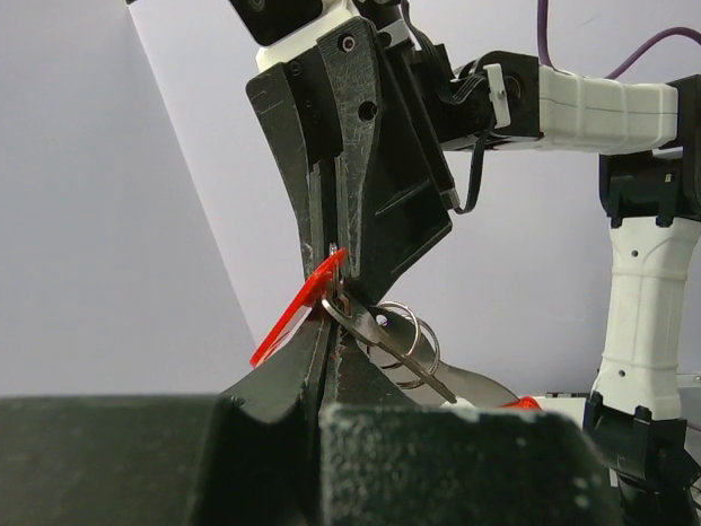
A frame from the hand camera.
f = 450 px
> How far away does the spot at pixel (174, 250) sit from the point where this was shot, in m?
0.951 m.
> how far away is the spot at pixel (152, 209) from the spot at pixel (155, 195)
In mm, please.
31 mm.
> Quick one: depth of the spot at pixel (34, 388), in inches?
26.9 in.
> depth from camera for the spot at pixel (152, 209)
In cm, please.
91.7 cm.
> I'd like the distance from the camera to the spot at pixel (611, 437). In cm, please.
44.4 cm.
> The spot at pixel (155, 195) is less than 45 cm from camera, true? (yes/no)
No.
